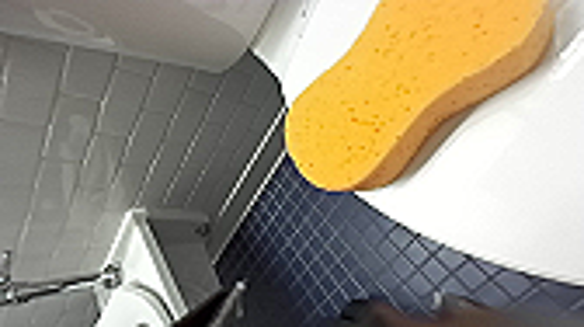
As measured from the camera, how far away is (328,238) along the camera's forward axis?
890mm

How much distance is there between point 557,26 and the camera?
23.0 cm

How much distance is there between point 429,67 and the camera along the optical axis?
231 millimetres

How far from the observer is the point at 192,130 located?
2.610ft

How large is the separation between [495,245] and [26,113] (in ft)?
2.426

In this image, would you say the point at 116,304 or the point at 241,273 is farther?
the point at 241,273

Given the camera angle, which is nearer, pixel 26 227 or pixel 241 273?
pixel 26 227

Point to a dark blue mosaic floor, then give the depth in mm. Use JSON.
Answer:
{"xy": [349, 255], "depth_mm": 840}

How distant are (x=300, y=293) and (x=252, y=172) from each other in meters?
0.419

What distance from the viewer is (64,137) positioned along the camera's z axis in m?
0.620

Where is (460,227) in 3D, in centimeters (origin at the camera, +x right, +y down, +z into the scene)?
(16.1, 5.6, 27.5)

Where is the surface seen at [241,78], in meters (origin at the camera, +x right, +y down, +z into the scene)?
(-0.108, -0.226, 0.777)

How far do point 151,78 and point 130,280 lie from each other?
21.72 inches

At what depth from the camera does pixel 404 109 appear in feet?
0.791

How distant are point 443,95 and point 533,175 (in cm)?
10.2

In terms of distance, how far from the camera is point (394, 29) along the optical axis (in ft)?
0.804

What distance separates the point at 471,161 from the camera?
0.884 ft

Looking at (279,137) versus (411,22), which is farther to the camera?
(279,137)
